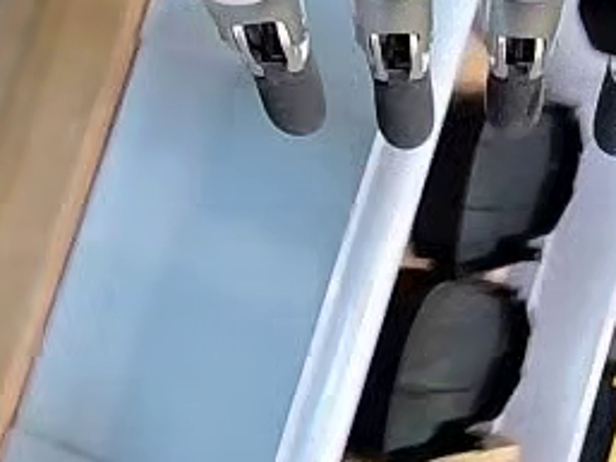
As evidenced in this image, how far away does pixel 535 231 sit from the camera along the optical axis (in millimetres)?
472

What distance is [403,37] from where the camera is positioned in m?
0.159

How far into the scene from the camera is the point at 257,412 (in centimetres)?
32.6

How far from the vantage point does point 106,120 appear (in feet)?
1.532

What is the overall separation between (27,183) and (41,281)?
65mm

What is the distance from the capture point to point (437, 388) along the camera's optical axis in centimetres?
41.9

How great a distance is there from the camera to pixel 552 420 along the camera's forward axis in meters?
0.534

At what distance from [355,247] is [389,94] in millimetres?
132

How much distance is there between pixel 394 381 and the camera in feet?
1.251

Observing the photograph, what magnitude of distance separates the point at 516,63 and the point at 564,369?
42.5 centimetres

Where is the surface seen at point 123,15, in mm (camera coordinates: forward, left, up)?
(472, 103, 124)

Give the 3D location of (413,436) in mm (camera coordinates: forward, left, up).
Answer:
(408, -58, -115)

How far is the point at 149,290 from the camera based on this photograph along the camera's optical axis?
403 millimetres

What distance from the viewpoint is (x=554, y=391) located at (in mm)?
535

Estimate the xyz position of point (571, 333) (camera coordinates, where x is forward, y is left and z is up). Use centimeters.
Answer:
(53.7, -19.8, -7.7)
